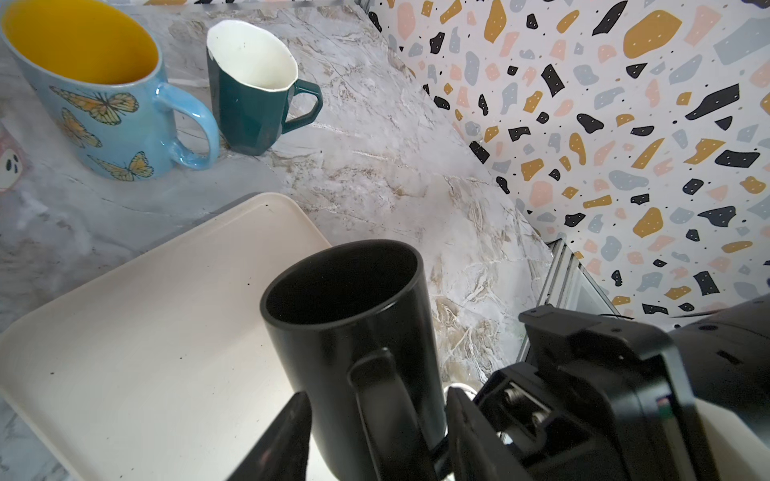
In the end effector's frame, what is the left/right and up/down move toward the black mug at 375,374?
Answer: 0.1 cm left, 1.4 cm up.
What is the lateral distance, with direction, from the gripper tips to the beige tray at 142,378?
Answer: 20.0 cm left.
What is the remaining forward travel for the fingers to reach the beige tray at 142,378?
Answer: 10.2 cm.
